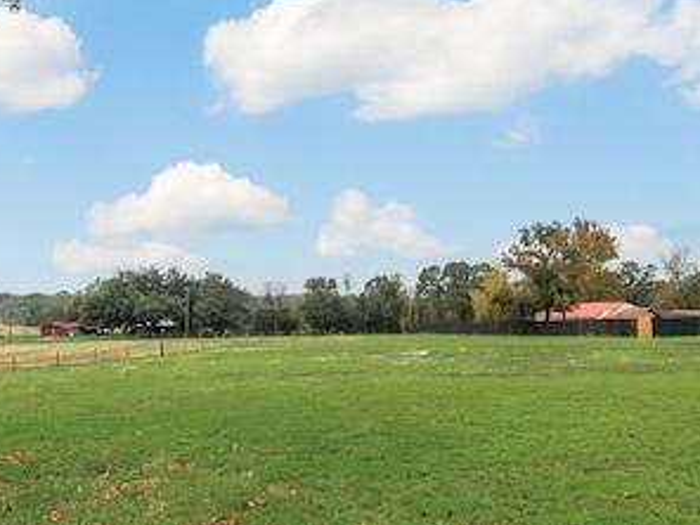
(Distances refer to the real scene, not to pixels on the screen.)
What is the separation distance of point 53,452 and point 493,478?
7.00 m

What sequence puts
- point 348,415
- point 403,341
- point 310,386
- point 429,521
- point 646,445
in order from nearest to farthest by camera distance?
1. point 429,521
2. point 646,445
3. point 348,415
4. point 310,386
5. point 403,341

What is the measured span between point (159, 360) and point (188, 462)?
28.8m

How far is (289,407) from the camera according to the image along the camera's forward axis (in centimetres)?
1574

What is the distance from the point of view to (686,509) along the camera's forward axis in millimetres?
7222

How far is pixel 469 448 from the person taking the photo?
35.2ft

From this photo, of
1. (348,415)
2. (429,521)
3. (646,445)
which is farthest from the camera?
(348,415)

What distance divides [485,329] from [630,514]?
6357 centimetres

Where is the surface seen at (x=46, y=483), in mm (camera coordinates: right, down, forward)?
(-4023, 2962, 9518)

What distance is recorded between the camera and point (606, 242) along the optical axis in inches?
2595

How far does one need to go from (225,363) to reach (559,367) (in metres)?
16.2

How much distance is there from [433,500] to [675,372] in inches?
649

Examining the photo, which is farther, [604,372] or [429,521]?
[604,372]

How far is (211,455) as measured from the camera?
35.8 feet

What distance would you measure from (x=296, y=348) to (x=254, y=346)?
7589mm

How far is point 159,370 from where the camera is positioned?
3100 centimetres

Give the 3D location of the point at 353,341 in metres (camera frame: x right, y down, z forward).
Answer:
(0.38, 6.47, 57.04)

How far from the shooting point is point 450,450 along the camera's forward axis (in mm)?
10611

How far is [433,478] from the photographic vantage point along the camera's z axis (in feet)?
29.5

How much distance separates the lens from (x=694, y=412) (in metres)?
13.0

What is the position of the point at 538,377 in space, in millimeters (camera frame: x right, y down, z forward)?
(6054, 3715, 22521)

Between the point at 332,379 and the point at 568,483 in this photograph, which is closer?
the point at 568,483

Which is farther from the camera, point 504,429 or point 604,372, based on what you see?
point 604,372
